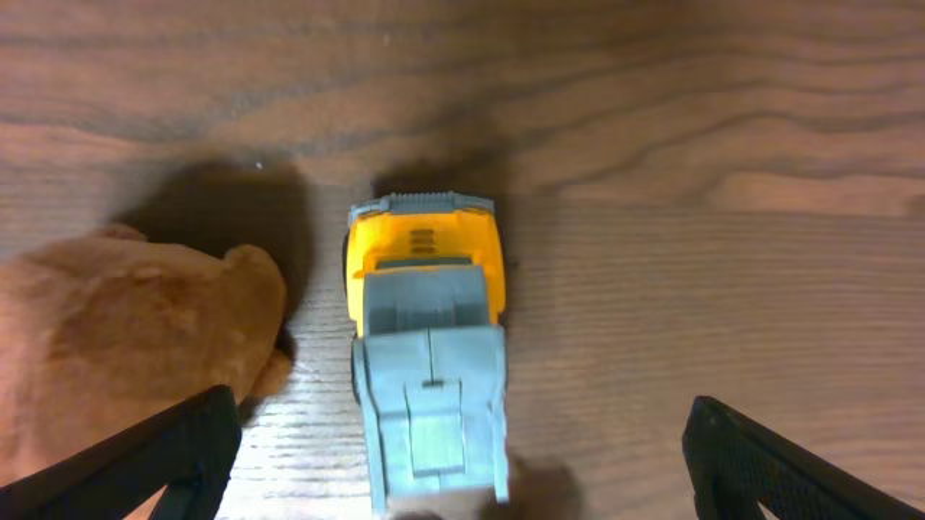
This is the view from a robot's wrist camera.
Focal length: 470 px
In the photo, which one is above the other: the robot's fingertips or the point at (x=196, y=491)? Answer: The robot's fingertips.
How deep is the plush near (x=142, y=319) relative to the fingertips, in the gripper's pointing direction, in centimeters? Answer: 4.4 centimeters.
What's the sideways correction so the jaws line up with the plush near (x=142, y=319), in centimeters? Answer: Left 9.2 centimeters.
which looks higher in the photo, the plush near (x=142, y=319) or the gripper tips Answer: The plush near (x=142, y=319).
